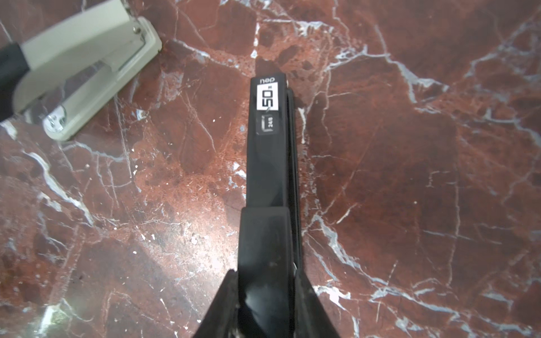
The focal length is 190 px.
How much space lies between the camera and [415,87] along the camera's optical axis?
13.5 cm

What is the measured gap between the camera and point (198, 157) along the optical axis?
17.1 cm

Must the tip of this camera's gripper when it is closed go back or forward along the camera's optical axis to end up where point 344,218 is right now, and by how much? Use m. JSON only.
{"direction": "forward", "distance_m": 0.050}

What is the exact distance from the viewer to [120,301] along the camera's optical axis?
0.186 meters

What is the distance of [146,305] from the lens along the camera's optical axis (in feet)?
0.589

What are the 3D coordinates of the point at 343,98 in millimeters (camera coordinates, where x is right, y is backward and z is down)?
(61, -145, -51)

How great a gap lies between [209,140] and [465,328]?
0.735 feet

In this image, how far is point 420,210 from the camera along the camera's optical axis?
0.437 feet

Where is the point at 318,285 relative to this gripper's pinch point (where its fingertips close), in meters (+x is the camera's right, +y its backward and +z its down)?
(0.043, -0.053, 0.033)

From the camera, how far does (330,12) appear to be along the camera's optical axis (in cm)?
14.8

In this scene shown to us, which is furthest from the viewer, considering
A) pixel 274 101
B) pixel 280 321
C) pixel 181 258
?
pixel 181 258

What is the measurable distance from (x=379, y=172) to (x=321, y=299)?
100 mm

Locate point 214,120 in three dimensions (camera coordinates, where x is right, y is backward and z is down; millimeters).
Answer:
(-44, -168, -41)

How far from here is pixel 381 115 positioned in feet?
0.458

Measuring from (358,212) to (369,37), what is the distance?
123mm

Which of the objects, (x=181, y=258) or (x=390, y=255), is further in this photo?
(x=181, y=258)

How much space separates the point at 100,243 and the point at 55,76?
0.146m

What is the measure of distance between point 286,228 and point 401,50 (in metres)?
0.147

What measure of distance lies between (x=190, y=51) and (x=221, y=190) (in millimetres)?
123

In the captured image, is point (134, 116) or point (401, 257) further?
point (134, 116)

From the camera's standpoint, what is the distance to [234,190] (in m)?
0.163

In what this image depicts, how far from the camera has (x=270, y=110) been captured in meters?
0.115

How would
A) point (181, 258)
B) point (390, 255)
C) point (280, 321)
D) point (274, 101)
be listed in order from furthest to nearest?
1. point (181, 258)
2. point (390, 255)
3. point (274, 101)
4. point (280, 321)

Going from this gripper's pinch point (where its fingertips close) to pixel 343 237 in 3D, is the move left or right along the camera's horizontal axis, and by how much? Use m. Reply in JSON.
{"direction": "right", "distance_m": 0.061}

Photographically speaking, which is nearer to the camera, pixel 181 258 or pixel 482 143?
pixel 482 143

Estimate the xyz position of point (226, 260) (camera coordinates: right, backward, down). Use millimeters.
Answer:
(-32, -163, 73)

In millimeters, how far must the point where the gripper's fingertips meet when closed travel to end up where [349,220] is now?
83
